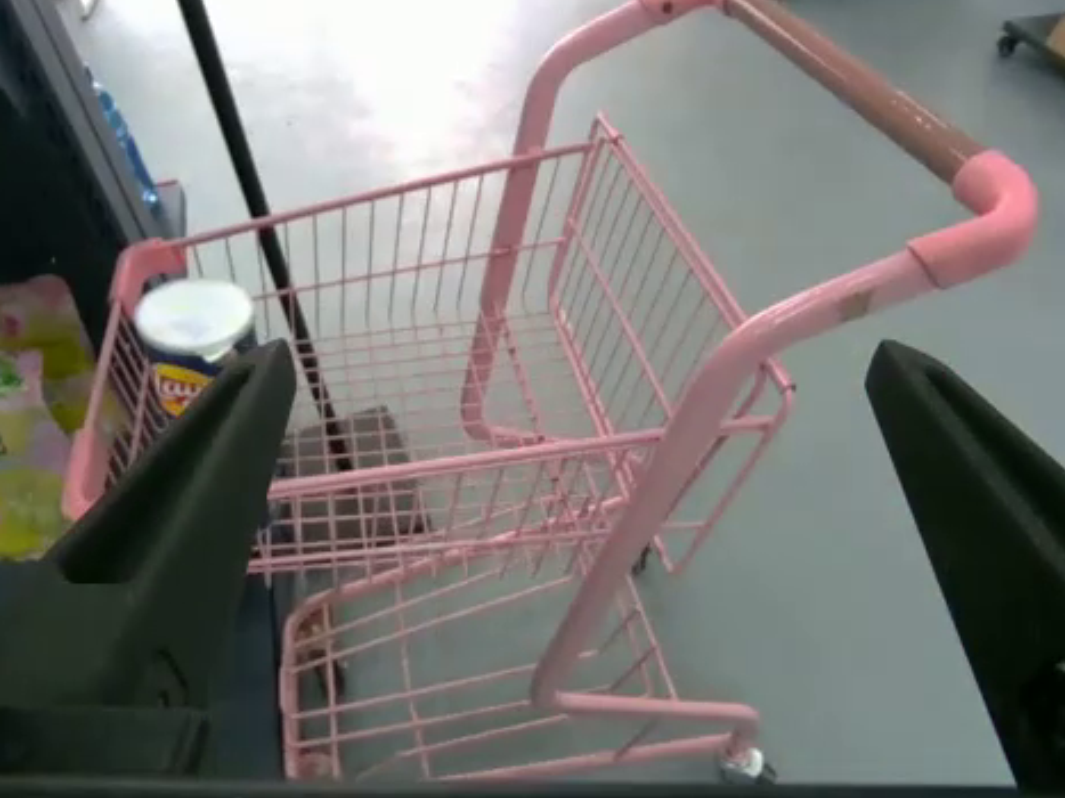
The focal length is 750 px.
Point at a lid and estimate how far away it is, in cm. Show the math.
Position in the image: (194, 313)
Edge pixels: (135, 310), (251, 322)
Size in the image = √((251 − 135)² + (322 − 310)²) = 117 px
Physical size ≈ 6.8 cm
Distance = focal length × physical size ÷ size in the image = 750 × 6.8 ÷ 117 = 43.6 cm
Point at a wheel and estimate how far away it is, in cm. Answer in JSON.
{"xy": [746, 769], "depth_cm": 98.5}
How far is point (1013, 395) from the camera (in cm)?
153.0
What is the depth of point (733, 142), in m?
2.294
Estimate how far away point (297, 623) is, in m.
1.058
